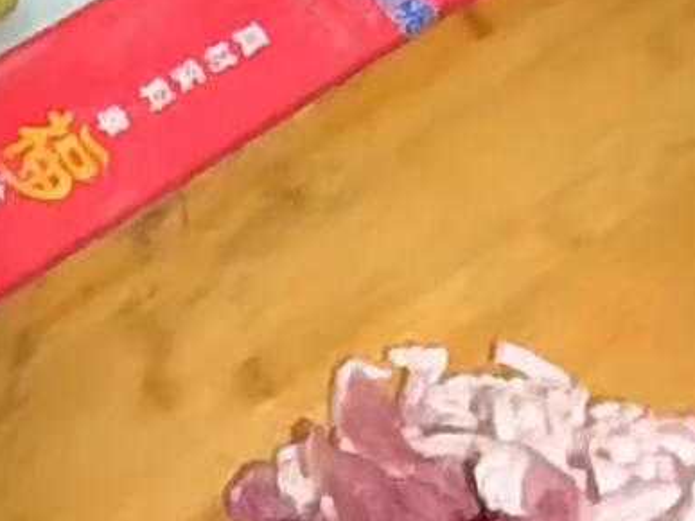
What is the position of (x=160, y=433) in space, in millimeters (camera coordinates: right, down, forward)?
(-71, 66, 531)

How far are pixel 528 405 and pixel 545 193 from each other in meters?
0.095

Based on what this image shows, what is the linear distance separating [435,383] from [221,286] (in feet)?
0.296

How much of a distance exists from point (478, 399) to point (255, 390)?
0.275 feet

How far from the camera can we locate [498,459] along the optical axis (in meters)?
0.503

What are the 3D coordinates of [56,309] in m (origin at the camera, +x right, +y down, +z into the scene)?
(-0.114, 0.019, 0.544)

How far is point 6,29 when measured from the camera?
1.987ft

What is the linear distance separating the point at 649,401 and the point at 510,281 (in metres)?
0.069

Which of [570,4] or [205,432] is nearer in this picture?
[205,432]

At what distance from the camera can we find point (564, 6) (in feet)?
1.957

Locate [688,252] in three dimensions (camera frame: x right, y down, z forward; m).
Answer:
(0.134, -0.004, 0.566)

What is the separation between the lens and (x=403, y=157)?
0.571 metres

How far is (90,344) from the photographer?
54.2cm

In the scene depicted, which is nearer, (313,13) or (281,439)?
(281,439)

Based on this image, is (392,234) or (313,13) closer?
(392,234)

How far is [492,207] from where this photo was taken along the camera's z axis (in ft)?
1.865

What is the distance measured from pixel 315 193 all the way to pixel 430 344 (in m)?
0.076

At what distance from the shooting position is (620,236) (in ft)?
1.860

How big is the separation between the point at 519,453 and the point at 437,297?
0.255 ft

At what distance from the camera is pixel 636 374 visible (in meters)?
0.548

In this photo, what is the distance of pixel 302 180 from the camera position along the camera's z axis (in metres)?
0.563
